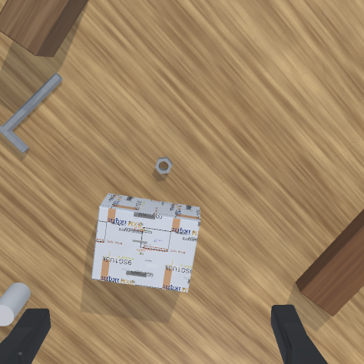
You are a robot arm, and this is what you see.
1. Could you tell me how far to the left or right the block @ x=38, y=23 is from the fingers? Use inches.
3.7 in to the left
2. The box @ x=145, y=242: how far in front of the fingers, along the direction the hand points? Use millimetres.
about 184 mm
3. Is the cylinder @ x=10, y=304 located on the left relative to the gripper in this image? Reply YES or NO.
YES
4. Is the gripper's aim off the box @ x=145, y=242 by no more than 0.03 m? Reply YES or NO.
NO
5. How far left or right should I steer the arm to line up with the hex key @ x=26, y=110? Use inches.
4.8 in to the left
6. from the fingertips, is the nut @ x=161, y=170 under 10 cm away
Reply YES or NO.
NO
